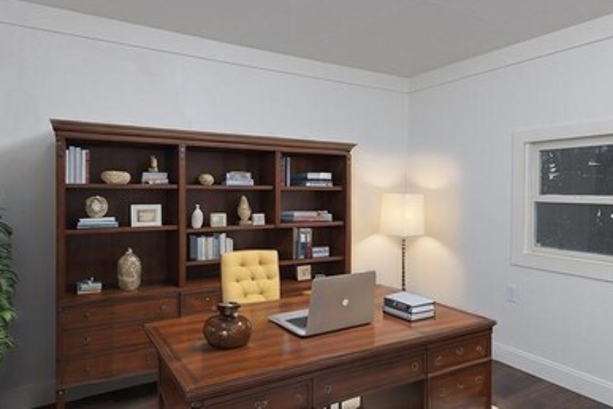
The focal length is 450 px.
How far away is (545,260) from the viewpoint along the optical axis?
3289 millimetres

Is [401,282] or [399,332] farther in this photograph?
[401,282]

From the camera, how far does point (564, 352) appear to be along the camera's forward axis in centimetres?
317

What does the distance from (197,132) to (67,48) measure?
1029 mm

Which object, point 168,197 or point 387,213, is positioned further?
point 387,213

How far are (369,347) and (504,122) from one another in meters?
2.52

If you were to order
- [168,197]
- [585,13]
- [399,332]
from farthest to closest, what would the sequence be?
[168,197] → [585,13] → [399,332]

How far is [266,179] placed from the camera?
12.6ft

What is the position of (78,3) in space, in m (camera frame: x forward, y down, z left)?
(3.13, -1.32, 1.46)

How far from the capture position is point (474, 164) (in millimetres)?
3898

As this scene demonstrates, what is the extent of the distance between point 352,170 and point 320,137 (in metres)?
0.44

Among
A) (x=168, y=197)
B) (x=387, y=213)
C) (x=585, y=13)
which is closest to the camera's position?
(x=585, y=13)

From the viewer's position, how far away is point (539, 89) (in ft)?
10.9

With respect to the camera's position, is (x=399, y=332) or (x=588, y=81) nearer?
(x=399, y=332)

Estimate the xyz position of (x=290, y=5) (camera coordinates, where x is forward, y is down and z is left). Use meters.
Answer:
(2.95, -1.30, 0.09)

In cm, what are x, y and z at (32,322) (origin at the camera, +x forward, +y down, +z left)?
(327, 77, 178)

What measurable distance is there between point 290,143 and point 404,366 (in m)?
2.08

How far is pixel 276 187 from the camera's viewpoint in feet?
12.1

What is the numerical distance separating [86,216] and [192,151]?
863 mm

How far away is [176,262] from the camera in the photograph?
3418mm

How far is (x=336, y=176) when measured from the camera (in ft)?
13.6

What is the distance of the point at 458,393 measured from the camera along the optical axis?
226 cm

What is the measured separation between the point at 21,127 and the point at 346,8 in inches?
89.0
